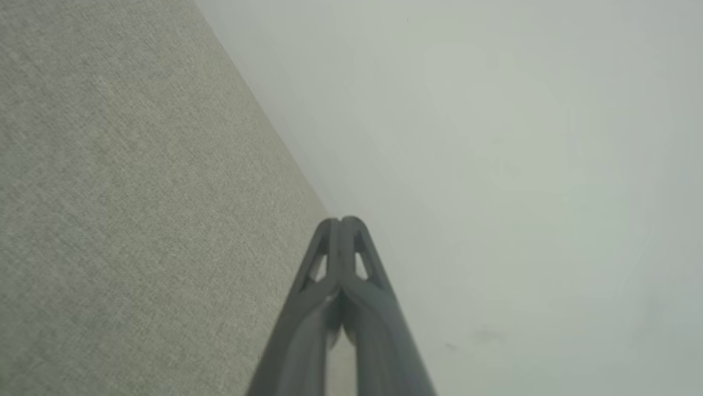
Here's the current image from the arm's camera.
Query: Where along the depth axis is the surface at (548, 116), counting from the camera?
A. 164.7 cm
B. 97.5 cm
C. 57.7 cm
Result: C. 57.7 cm
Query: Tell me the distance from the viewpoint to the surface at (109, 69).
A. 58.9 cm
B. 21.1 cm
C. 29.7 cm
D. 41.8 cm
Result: B. 21.1 cm
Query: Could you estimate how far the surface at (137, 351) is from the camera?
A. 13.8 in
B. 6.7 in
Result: B. 6.7 in
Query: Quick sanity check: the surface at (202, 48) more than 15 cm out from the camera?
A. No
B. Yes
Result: B. Yes
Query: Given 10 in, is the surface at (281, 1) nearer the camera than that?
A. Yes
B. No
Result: B. No
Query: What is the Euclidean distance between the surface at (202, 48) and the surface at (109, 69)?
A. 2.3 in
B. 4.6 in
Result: B. 4.6 in
